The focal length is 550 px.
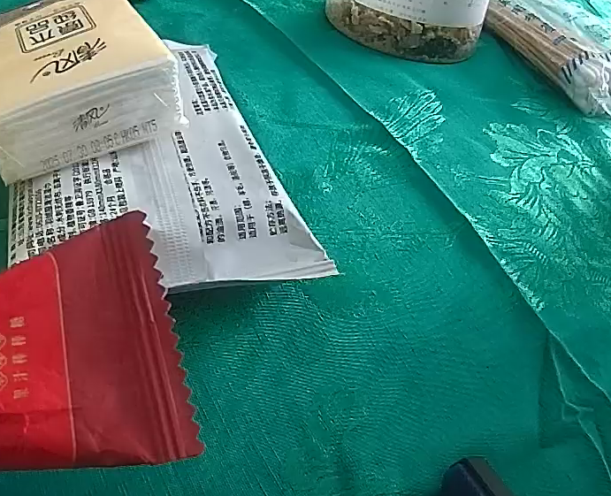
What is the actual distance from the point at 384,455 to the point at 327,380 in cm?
2.3

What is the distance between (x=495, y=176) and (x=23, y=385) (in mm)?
172

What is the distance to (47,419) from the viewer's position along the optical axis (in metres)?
0.070

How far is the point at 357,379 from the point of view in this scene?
0.420 ft

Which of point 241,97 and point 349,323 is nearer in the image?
point 349,323

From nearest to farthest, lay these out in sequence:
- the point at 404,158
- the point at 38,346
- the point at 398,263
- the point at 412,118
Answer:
the point at 38,346, the point at 398,263, the point at 404,158, the point at 412,118

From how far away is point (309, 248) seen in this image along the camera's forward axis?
0.456ft

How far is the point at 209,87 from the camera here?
6.90 inches

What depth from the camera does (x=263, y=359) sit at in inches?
5.04

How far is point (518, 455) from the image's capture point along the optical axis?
0.394ft

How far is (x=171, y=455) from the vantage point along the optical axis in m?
0.070

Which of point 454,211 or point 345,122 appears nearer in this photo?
point 454,211

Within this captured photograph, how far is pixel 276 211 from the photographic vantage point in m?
0.143

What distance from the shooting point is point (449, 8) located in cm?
22.9

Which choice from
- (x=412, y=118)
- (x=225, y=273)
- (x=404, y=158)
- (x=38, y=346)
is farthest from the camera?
(x=412, y=118)

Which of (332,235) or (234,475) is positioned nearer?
(234,475)

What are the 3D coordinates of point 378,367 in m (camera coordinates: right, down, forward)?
(0.019, 0.029, 0.132)

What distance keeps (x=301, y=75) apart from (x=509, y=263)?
115 millimetres

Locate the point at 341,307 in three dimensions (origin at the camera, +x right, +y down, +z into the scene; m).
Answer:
(0.010, 0.015, 0.142)

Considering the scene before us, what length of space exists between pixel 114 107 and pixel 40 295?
6.9cm

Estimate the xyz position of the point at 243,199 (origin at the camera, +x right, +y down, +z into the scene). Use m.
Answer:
(-0.016, -0.013, 0.143)

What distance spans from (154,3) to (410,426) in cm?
24.3
